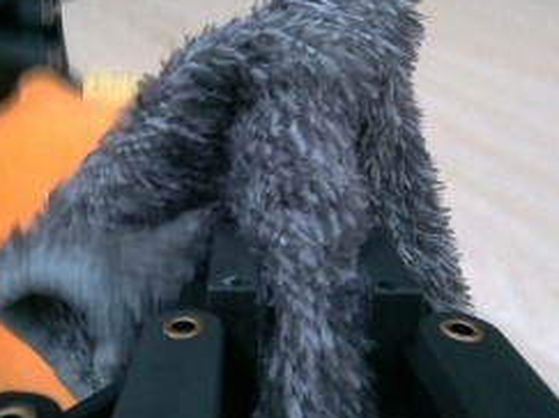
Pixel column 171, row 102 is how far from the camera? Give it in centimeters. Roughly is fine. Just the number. 9
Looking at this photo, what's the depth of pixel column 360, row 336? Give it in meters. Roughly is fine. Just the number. 0.08
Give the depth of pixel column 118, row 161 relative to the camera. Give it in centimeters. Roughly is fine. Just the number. 9
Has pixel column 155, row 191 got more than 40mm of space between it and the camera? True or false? True.
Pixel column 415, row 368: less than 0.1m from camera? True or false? True.
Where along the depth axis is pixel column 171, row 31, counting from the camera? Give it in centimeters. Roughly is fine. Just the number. 43
